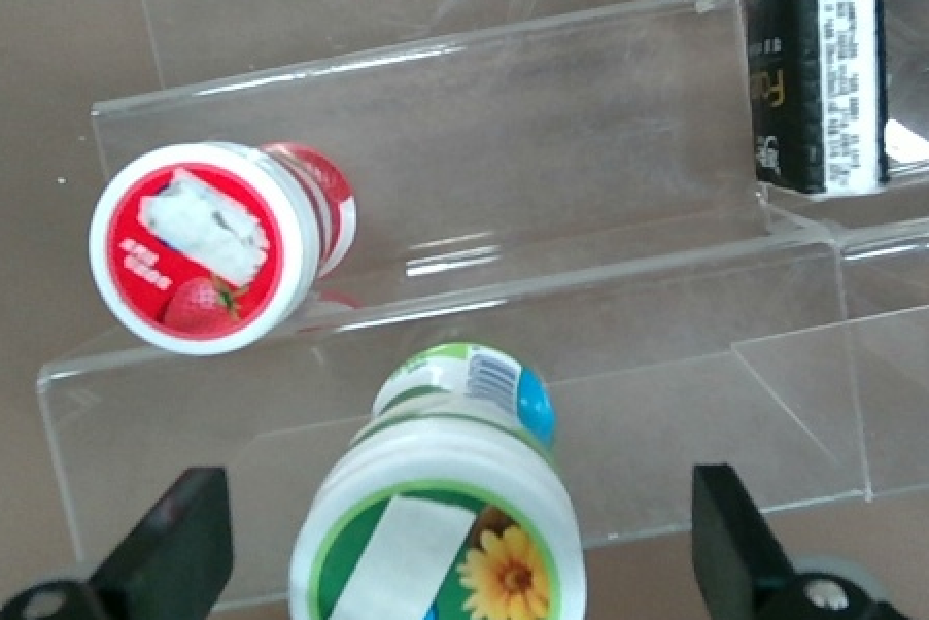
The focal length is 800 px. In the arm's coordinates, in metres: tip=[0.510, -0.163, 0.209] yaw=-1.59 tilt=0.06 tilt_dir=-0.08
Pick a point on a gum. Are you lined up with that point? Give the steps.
Gum: at (441, 573)
Where the gripper would land: (464, 475)
Offset right in the picture ≈ -0.004 m
Offset up in the picture ≈ -0.012 m
Picture right, in the arm's axes = (cos(yaw), sin(yaw)) = (cos(-1.59), sin(-1.59)) = (-0.019, -1.000)
Picture up, in the arm's axes = (-sin(yaw), cos(yaw)) = (1.000, -0.019)
Move = offset right · picture right + offset up · picture up = -0.004 · (-0.019, -1.000) + (-0.012) · (1.000, -0.019) = (-0.012, 0.004) m
New position = tip + move = (0.510, -0.163) + (-0.012, 0.004) = (0.498, -0.159) m
Distance to move = √((-0.012)² + 0.004²) = 0.013 m
Lined up (within 0.02 m)? 0.013 < 0.02, so yes
